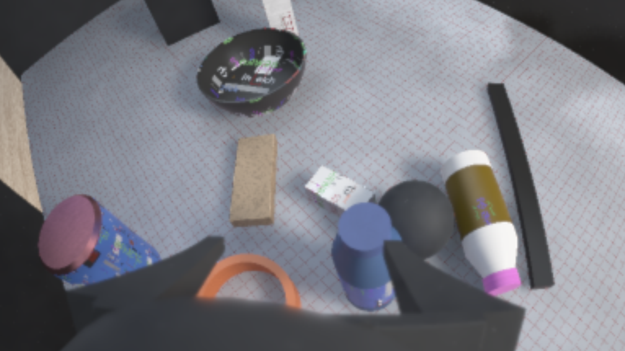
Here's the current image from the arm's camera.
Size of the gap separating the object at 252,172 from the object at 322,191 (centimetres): 3.4
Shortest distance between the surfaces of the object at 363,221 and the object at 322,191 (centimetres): 3.1
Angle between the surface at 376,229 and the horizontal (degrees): 0
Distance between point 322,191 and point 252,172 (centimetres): 8.1
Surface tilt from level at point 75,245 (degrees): 1
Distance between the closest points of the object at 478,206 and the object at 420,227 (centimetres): 0.5
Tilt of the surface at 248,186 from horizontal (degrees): 0
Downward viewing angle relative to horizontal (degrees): 56
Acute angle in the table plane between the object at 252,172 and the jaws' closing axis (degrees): 87
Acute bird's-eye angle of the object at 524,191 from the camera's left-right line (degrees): 86
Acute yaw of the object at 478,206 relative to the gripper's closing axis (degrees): 83
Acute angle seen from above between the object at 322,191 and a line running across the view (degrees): 36
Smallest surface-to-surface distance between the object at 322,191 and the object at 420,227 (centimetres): 1.2
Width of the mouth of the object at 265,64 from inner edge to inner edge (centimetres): 13.2
